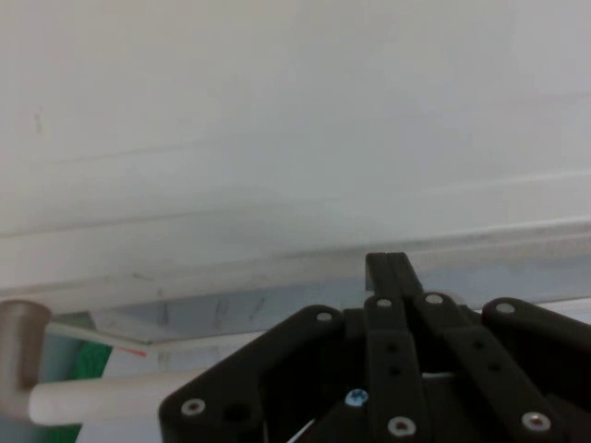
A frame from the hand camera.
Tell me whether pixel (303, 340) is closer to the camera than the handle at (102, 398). yes
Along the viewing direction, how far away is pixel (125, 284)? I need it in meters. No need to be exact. around 0.24 m
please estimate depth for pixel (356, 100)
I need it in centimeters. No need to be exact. around 25 cm
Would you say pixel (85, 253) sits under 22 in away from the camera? yes
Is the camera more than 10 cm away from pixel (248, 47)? yes
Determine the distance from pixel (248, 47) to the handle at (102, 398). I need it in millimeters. around 165 mm
